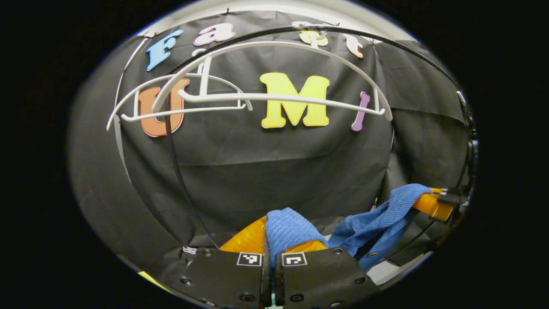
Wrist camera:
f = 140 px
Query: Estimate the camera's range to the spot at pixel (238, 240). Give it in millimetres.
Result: The camera is 86 millimetres from the spot at pixel (238, 240).
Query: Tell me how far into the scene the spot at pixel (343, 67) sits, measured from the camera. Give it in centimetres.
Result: About 54.5 centimetres.
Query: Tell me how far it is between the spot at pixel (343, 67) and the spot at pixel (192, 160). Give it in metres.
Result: Looks like 0.976 metres.
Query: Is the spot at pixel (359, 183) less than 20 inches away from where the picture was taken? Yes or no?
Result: No.
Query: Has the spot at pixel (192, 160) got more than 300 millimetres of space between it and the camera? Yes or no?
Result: Yes.
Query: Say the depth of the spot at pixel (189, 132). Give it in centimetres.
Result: 50.3 centimetres or so.
